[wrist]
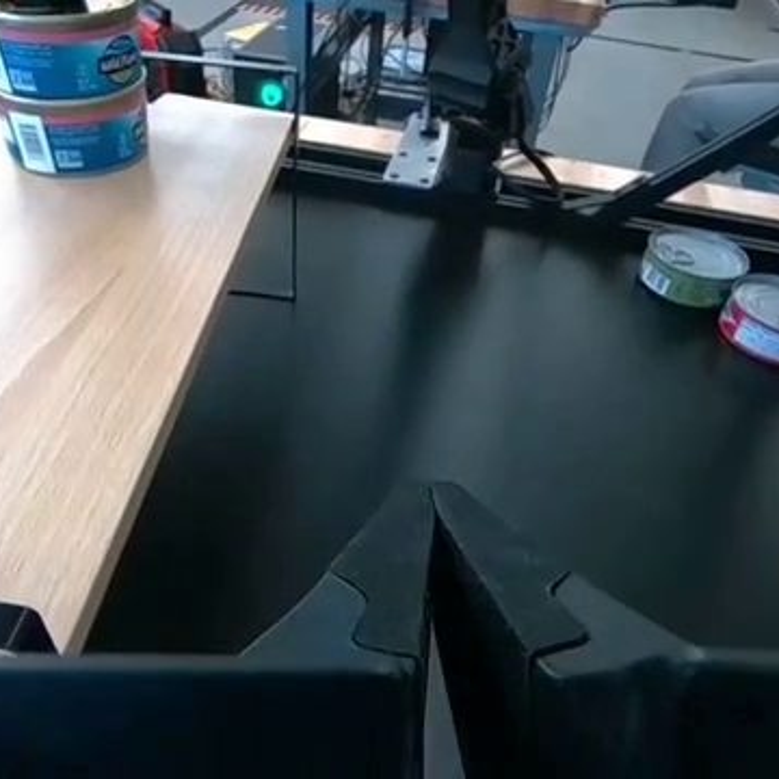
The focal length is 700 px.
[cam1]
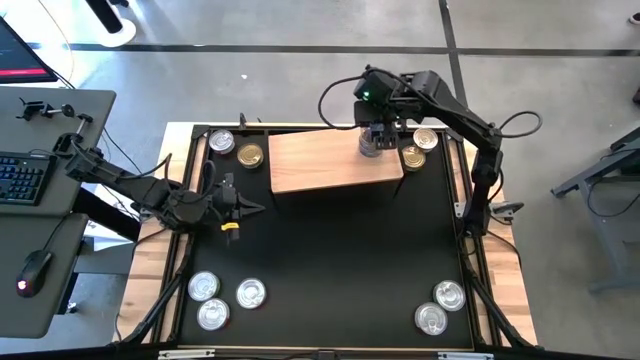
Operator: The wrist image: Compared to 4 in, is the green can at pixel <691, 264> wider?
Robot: no
